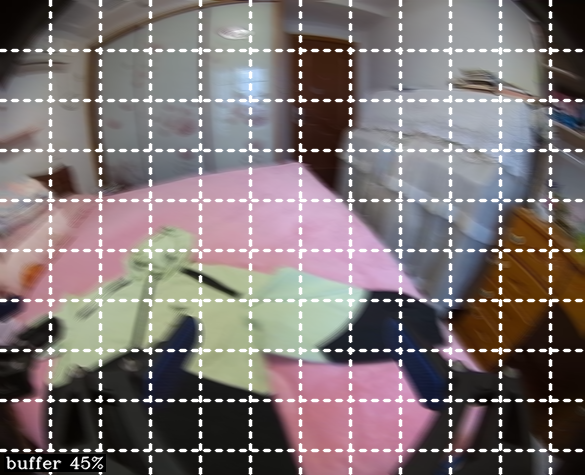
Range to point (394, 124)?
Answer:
119.8 centimetres
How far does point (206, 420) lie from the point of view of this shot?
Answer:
24.8 centimetres
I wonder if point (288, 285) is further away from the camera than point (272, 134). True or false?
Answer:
False
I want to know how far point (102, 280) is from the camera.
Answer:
51.6 centimetres
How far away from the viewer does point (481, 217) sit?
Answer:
65.4 centimetres
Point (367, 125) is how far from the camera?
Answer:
149.0 centimetres
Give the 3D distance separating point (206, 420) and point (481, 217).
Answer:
104.5 centimetres
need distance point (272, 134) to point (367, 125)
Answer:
93.1 centimetres
